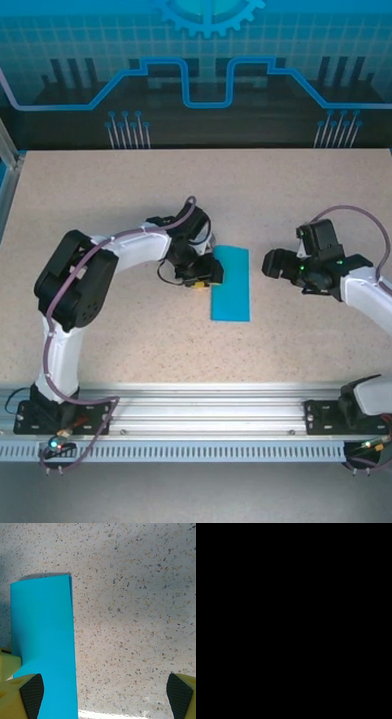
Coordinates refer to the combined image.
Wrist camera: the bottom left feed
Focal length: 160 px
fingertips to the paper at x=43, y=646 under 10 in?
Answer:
Yep.
